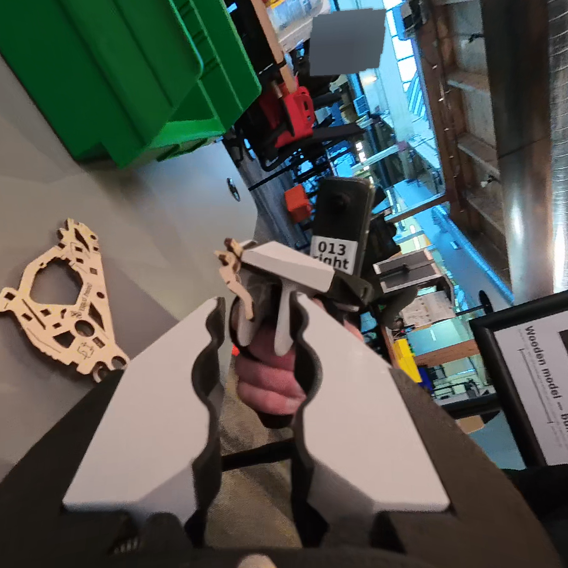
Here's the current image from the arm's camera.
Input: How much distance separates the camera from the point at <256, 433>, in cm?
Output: 170.5
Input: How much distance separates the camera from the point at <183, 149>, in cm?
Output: 30.7
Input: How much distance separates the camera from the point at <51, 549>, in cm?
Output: 4.7
